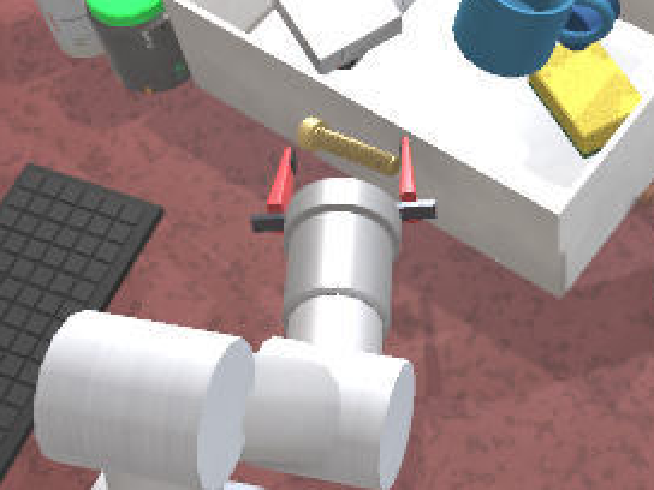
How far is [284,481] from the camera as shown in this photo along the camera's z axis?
0.995 m

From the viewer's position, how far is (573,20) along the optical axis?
1082 mm

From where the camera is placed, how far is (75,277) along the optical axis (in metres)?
1.099

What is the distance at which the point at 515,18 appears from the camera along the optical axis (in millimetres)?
1011

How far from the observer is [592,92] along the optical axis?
3.570 ft

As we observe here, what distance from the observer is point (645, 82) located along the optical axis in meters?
1.125

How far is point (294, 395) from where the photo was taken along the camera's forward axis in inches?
30.34

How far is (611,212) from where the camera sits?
103.2cm

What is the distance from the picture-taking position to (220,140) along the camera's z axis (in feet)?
3.825
